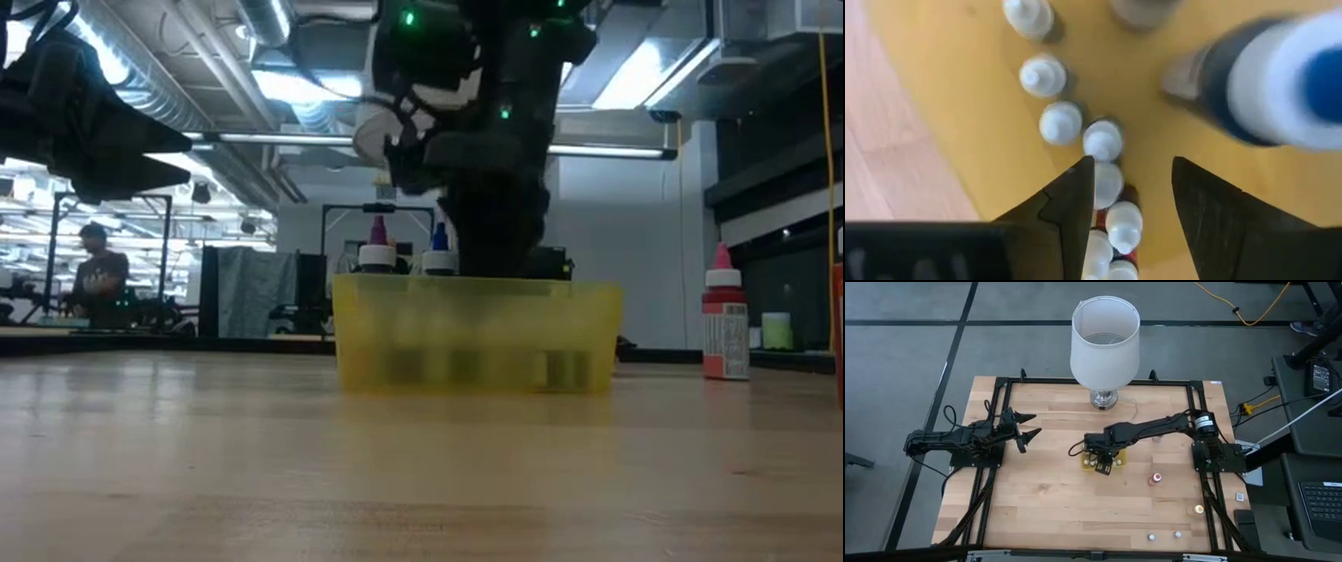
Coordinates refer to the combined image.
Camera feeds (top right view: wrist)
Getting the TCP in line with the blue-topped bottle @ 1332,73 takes 29mm right and 49mm up.
